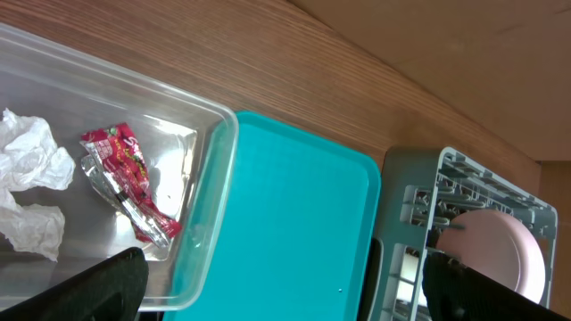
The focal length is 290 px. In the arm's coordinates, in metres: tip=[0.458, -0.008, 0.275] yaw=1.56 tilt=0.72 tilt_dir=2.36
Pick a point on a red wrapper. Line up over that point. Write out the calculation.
Red wrapper: at (113, 146)
Going straight down, the gripper lands at: (158, 196)
Offset right in the picture ≈ -0.048 m
Offset up in the picture ≈ 0.053 m
Picture right, in the arm's axes = (cos(yaw), sin(yaw)) = (cos(1.56), sin(1.56)) = (0.011, 1.000)
Picture up, in the arm's axes = (-sin(yaw), cos(yaw)) = (-1.000, 0.011)
Move = offset right * picture right + offset up * picture up = -0.048 * (0.011, 1.000) + 0.053 * (-1.000, 0.011) = (-0.054, -0.047) m
Goal = tip + move = (0.458, -0.008) + (-0.054, -0.047) = (0.404, -0.055) m
Length of the move = sqrt((-0.054)^2 + (-0.047)^2) = 0.072 m
Lined up to begin with (within 0.02 m)? 0.072 >= 0.02, so no
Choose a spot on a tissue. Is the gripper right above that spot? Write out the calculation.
Tissue: at (37, 164)
Going straight down, the gripper lands at: (158, 196)
Offset right in the picture ≈ -0.107 m
Offset up in the picture ≈ 0.034 m
Picture right, in the arm's axes = (cos(yaw), sin(yaw)) = (cos(1.56), sin(1.56)) = (0.011, 1.000)
Picture up, in the arm's axes = (-sin(yaw), cos(yaw)) = (-1.000, 0.011)
Move = offset right * picture right + offset up * picture up = -0.107 * (0.011, 1.000) + 0.034 * (-1.000, 0.011) = (-0.035, -0.107) m
Goal = tip + move = (0.458, -0.008) + (-0.035, -0.107) = (0.423, -0.115) m
Length of the move = sqrt((-0.035)^2 + (-0.107)^2) = 0.113 m
Lined up (within 0.02 m)? 0.113 >= 0.02, so no
